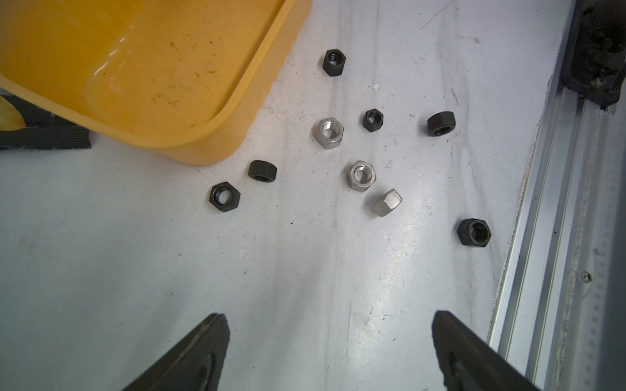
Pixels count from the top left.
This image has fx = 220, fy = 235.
1. If x runs from the photo's left edge rightward, is the silver nut at [362, 174]'s x minus the on-edge black nut at [261, 171]'s x negative?
No
2. If the arm is centered on the on-edge black nut at [261, 171] and needs to be centered on the silver nut at [362, 174], does it move right or left in the camera view?
Right
